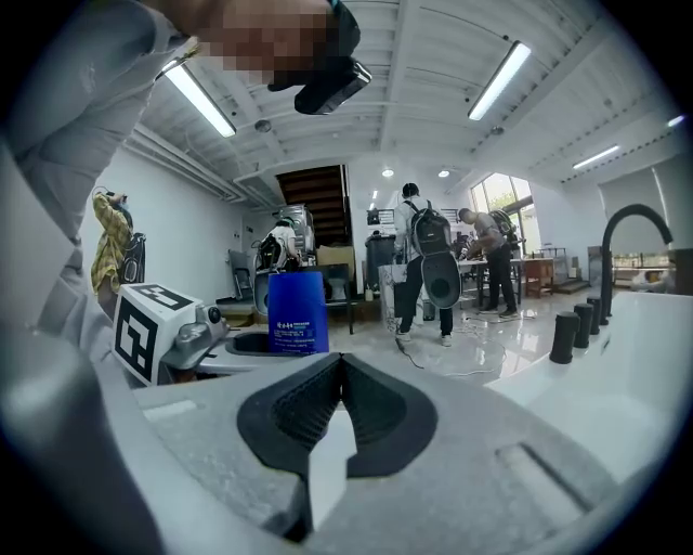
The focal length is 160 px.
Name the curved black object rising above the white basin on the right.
A faucet
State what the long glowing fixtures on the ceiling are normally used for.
Lighting the room
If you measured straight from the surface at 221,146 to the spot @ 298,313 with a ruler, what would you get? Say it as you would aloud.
Three hundred thirty centimetres
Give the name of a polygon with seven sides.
Heptagon
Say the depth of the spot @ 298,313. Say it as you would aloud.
Thirteen centimetres
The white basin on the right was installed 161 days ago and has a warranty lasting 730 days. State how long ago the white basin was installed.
161 days ago
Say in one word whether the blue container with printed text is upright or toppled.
Upright
